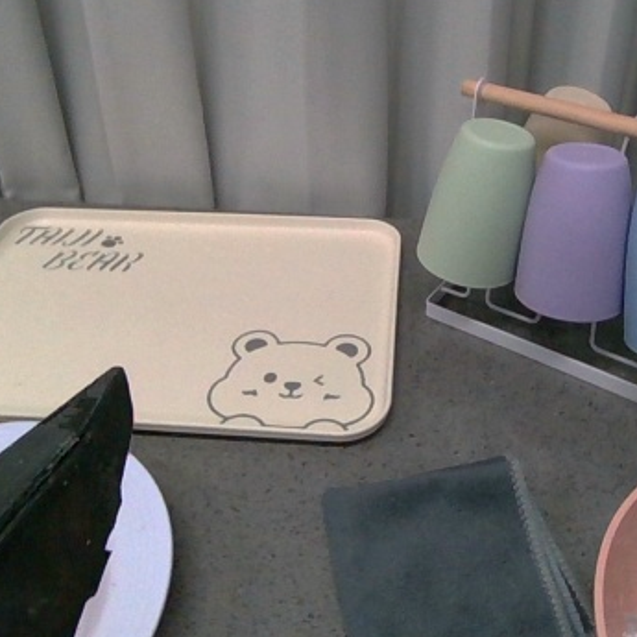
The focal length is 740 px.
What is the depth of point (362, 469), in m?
0.464
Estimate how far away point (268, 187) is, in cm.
74.8
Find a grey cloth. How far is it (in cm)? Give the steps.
Location: (451, 567)
Endpoints: (339, 593), (558, 552)
Apparent size = sqrt((558 - 339)^2 + (593 - 552)^2) = 223 px
True size: about 12.0 cm
Depth = focal length * true size / apparent size = 740 * 12.0 / 223 = 39.8 cm
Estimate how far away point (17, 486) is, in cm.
7.5
